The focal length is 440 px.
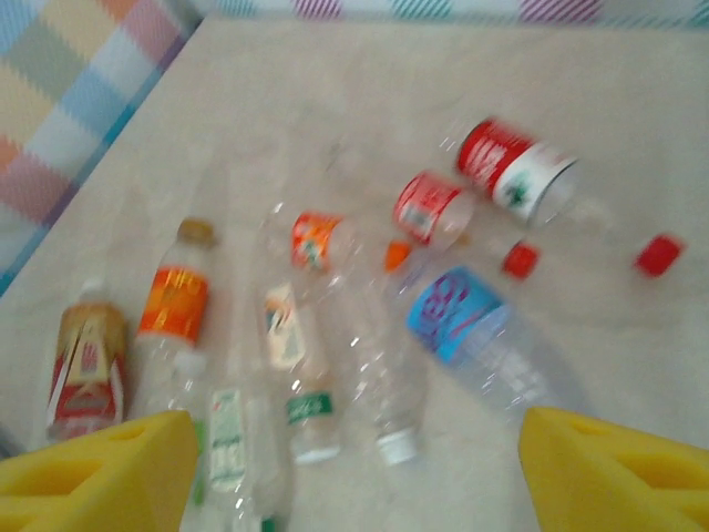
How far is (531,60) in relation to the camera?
0.487 metres

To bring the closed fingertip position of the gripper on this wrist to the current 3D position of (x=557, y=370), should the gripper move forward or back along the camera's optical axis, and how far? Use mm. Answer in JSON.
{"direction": "forward", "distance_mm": 207}

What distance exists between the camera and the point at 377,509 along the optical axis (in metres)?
0.350

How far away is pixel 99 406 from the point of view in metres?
0.427

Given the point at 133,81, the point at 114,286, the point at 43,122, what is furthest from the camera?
the point at 133,81

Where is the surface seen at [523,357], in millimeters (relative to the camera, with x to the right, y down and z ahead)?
(123, 63, 306)

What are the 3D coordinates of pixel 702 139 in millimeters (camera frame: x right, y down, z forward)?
(315, -114, 384)

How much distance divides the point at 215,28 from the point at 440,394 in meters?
0.725

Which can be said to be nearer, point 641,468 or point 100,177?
point 641,468

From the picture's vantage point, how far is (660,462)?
0.069 m

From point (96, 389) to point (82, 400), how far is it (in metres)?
0.015

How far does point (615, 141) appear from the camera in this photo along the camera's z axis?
0.411m

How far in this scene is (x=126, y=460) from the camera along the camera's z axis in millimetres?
68

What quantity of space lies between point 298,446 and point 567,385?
208 millimetres

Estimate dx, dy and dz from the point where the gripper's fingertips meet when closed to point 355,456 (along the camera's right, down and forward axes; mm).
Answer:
(3, 127, 281)

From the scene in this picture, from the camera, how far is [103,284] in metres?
0.527

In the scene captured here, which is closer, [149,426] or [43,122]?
[149,426]

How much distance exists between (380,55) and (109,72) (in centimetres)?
48.0

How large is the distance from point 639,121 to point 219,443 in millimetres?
481

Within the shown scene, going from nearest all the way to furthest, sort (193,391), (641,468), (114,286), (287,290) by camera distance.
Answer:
(641,468) < (287,290) < (193,391) < (114,286)

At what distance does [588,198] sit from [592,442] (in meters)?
0.321

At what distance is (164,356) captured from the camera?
0.490 metres

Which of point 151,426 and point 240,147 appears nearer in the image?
point 151,426

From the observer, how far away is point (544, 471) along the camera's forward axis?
0.083 m

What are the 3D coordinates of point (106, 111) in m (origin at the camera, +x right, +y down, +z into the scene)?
(-0.421, -0.271, 0.750)

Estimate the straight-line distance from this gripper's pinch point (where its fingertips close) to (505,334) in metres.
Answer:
0.246

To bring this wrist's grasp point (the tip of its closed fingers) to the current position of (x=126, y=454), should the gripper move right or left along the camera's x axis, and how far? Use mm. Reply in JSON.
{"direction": "left", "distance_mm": 38}
